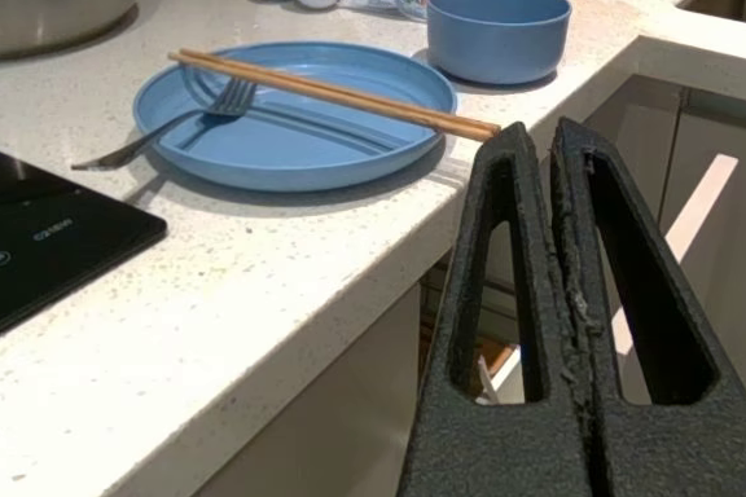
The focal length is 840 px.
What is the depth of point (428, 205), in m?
0.491
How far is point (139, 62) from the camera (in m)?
0.653
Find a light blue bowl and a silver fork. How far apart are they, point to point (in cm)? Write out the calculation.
Light blue bowl: at (497, 31), depth ≈ 61.7 cm
Silver fork: at (233, 100), depth ≈ 57.4 cm
Offset across the image ≈ 19.0 cm
Depth offset = 61.7 − 57.4 = 4.3 cm
Distance = √(offset across the image² + depth offset²) = √(19.0² + 4.3²) = 19.5 cm
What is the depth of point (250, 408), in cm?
37.2
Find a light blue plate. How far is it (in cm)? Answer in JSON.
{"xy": [292, 123], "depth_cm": 56.0}
